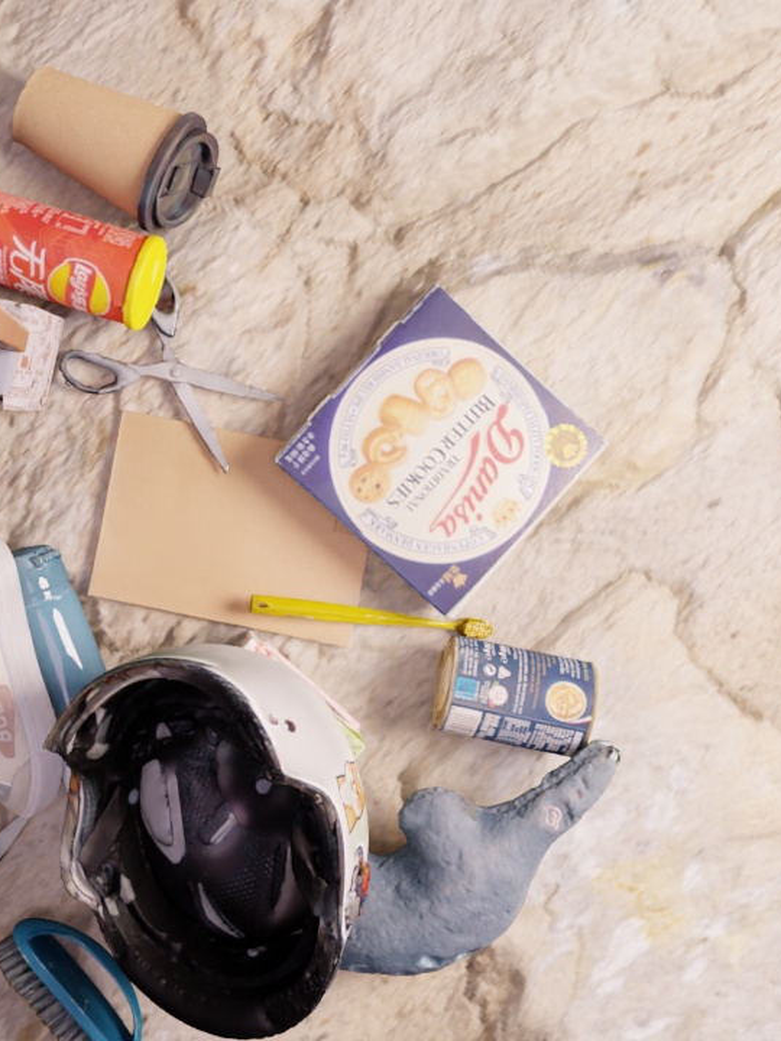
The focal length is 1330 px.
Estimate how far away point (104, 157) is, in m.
0.94
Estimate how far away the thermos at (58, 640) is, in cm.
102.5
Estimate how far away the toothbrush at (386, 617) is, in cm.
102.2
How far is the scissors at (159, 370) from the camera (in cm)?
102.2
